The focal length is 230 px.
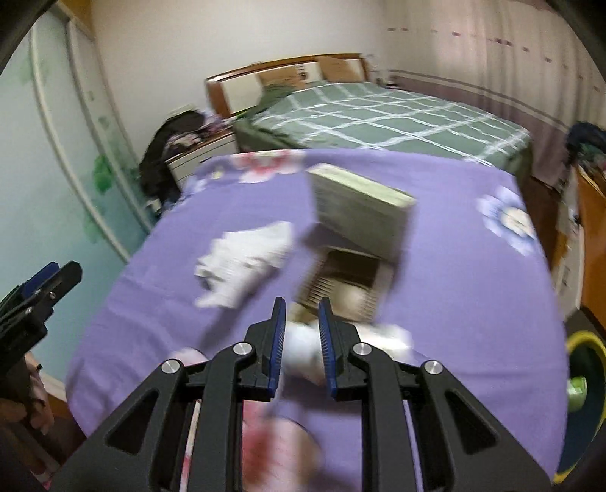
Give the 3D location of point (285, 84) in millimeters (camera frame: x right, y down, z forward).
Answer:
(-143, -1483, 1741)

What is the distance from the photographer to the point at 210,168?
47.8cm

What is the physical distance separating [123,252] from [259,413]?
96.8 cm

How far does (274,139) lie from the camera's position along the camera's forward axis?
124.9cm

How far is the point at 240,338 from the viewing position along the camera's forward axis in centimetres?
19.9

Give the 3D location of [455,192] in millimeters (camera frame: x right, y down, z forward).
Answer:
(235, -83, 289)

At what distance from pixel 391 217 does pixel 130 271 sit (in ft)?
1.217

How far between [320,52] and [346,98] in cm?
89.6

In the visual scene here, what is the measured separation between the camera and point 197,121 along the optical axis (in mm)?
1568

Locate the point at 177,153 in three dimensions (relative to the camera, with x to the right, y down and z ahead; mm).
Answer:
(-970, -738, 1535)

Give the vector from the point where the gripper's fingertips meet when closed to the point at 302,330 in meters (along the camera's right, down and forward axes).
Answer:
(0.000, 0.021, 0.024)

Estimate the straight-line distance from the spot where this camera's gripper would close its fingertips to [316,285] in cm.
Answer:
8.7

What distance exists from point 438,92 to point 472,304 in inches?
124.26

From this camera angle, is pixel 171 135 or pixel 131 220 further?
pixel 171 135

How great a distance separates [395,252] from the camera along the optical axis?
216mm

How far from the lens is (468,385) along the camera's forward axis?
126mm

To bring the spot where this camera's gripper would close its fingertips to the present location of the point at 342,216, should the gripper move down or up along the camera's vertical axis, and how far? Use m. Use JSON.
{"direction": "up", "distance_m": 0.070}

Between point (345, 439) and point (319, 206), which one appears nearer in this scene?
point (345, 439)

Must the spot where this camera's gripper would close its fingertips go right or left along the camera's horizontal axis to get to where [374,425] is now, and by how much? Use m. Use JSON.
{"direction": "right", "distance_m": 0.017}

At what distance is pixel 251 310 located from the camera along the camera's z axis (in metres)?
0.220

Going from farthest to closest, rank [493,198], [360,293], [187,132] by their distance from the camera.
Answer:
1. [187,132]
2. [493,198]
3. [360,293]

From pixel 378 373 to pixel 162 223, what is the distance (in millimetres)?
424

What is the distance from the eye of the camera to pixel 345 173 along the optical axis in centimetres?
23.4

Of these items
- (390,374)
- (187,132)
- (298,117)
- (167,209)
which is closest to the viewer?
(390,374)

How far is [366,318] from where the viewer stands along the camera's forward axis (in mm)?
169

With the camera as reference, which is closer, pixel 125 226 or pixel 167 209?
pixel 125 226

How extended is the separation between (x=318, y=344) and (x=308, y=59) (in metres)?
2.693
